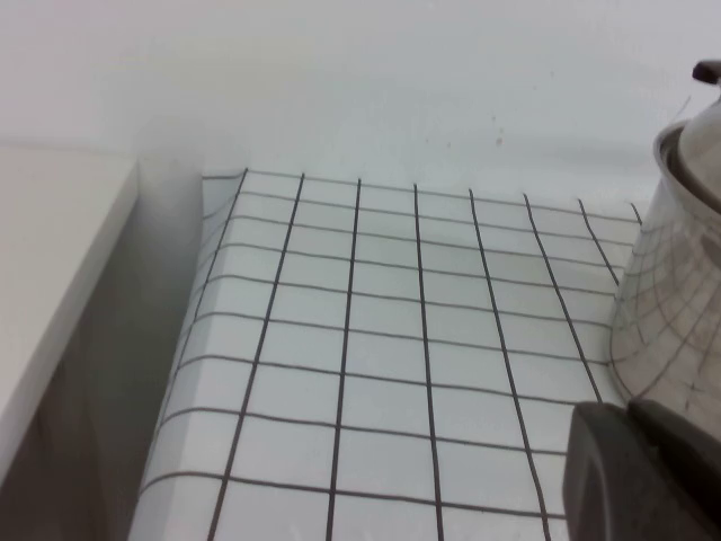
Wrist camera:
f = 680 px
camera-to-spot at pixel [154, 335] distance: 66.8 centimetres
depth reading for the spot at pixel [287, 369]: 37.8 centimetres
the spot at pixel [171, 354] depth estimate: 68.5 centimetres
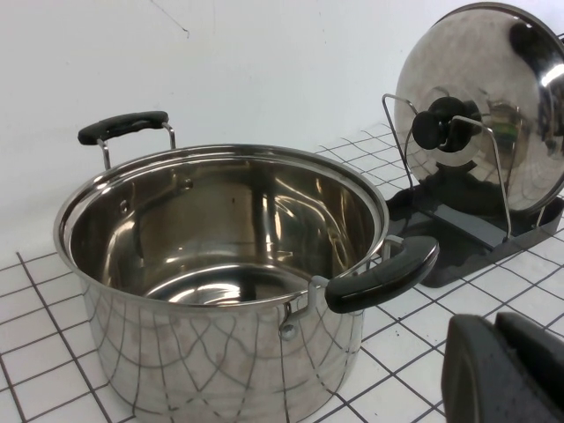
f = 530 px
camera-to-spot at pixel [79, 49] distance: 51.9 centimetres
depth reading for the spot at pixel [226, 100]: 66.0 centimetres
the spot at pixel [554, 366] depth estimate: 8.8 centimetres
